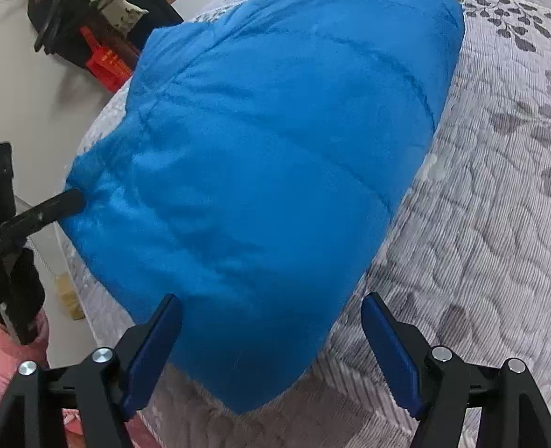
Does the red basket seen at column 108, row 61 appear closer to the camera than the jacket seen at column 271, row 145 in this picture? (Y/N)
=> N
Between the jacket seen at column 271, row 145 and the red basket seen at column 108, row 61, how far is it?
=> 124.1 cm
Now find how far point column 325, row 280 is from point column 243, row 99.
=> 10.0 cm
